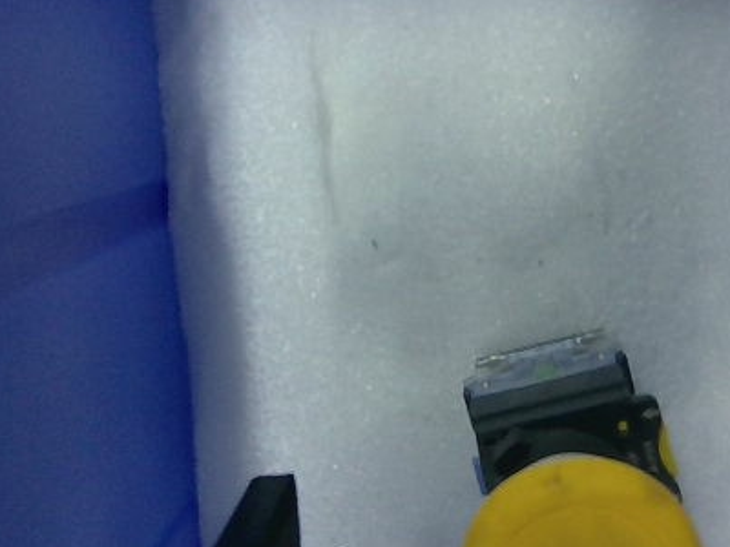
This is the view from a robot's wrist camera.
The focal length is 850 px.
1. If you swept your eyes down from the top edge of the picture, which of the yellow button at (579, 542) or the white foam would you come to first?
the white foam
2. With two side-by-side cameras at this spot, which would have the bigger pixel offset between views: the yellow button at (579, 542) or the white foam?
the yellow button
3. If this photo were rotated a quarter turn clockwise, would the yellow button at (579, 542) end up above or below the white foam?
below
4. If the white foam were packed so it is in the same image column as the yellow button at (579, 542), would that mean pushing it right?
yes
